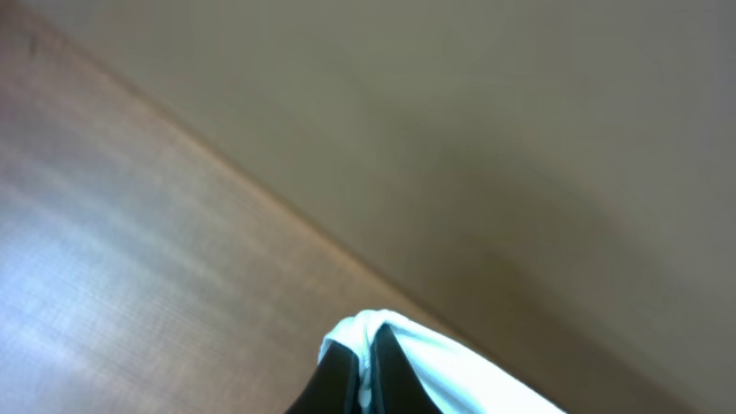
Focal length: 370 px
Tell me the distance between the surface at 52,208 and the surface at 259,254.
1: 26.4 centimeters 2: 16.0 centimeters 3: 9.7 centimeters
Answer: 2
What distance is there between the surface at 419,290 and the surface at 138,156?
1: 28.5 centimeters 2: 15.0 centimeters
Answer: 1
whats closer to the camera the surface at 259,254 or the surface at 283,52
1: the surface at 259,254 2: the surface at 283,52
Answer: 2
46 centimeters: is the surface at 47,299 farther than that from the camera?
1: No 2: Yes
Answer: 1
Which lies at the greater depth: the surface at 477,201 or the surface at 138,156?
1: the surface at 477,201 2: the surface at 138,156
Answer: 2
